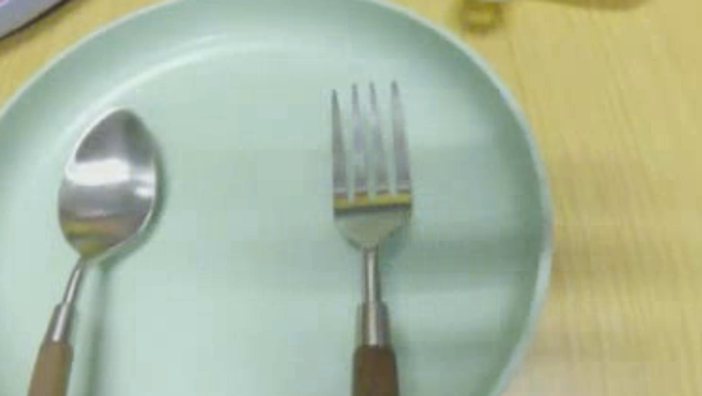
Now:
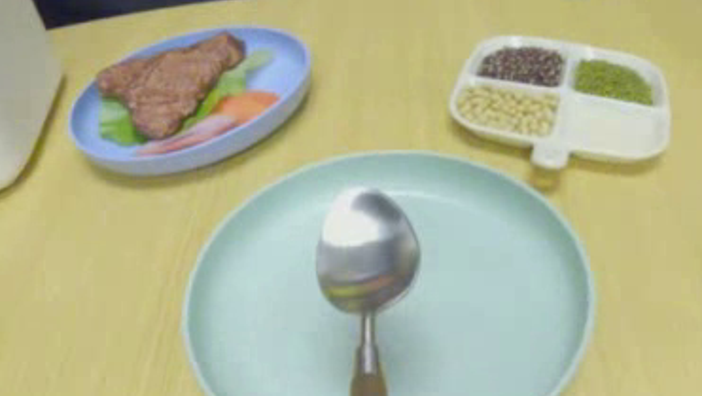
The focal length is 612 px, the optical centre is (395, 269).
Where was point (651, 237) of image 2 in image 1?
[641, 107]
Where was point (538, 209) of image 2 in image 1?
[460, 65]
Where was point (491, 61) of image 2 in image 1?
out of view
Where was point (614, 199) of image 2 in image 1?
[585, 44]
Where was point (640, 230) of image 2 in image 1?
[624, 94]
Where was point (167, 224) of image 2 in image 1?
out of view
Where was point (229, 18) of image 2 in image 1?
out of view
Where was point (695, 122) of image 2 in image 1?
out of view
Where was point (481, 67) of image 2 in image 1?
out of view
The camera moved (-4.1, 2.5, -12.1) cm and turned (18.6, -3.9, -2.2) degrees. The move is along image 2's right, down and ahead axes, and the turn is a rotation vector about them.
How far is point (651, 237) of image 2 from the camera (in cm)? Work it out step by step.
Match in image 1: (641, 107)
Lens distortion: too large to triangulate
Depth ≈ 33.9 cm
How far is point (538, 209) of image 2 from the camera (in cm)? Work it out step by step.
Match in image 1: (460, 65)
Lens distortion: too large to triangulate
Depth ≈ 32.3 cm
